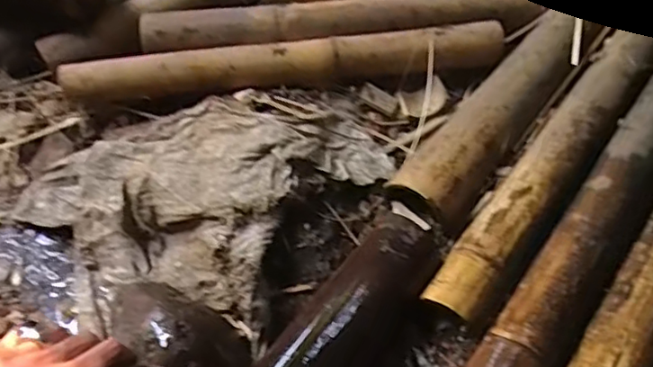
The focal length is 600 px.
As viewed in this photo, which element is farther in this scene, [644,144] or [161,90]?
[161,90]

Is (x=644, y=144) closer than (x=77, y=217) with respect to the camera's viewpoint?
Yes

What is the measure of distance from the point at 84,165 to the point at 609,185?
60.3 cm

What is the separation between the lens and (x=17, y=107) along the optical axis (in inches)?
32.68

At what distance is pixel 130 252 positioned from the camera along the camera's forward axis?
70.1cm

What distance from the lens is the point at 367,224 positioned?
673 mm

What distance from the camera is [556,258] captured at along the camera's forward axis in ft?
1.919

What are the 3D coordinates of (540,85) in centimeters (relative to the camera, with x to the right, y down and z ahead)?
(25.8, -11.9, 72.5)

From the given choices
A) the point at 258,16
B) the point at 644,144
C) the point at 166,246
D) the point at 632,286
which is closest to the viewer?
the point at 632,286

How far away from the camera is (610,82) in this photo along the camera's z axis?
710 mm

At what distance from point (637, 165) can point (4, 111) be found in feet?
2.642

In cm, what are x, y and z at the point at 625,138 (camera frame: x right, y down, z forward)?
(33.2, -5.0, 66.8)

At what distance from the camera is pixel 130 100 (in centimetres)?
76.4

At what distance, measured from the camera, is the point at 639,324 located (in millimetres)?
550

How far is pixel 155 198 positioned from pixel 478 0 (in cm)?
49.4

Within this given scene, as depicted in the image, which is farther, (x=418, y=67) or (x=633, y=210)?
(x=418, y=67)

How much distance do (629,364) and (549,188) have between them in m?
0.190

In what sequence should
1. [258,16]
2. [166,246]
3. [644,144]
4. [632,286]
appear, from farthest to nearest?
[258,16] > [166,246] > [644,144] > [632,286]

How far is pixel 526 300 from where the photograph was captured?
563 millimetres

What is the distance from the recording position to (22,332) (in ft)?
1.466

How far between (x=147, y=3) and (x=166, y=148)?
0.840 feet

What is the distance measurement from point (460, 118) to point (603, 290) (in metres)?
0.236

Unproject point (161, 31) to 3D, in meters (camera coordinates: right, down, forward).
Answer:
(-0.215, -0.199, 0.783)
